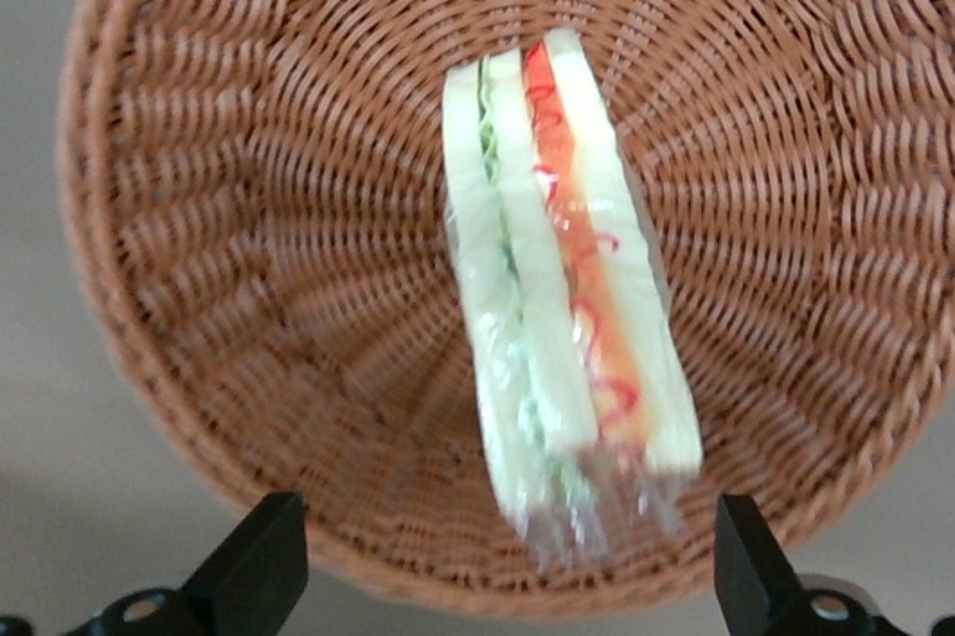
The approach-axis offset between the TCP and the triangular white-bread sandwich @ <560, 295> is 1.7 centimeters.
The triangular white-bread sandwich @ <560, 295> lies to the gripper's right.
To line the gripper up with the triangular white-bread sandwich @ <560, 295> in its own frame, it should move 1.0 centimeters right and 4.7 centimeters up.
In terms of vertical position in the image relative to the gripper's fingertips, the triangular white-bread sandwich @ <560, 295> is further up.
